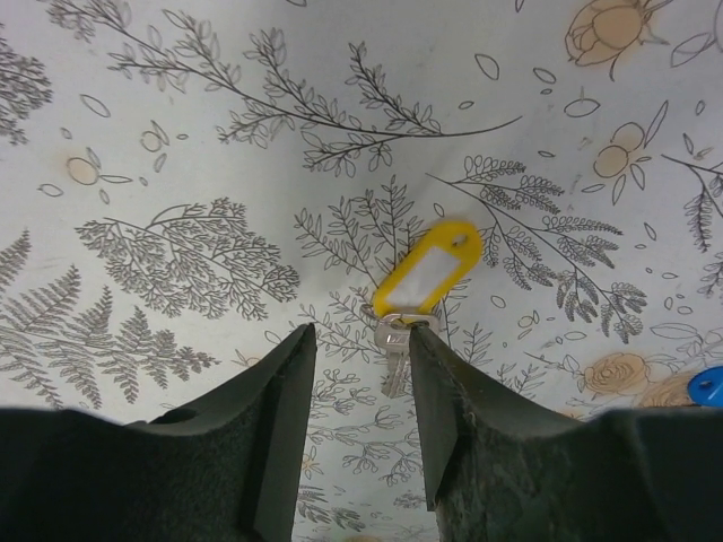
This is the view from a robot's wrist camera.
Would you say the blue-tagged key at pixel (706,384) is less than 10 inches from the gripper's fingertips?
yes

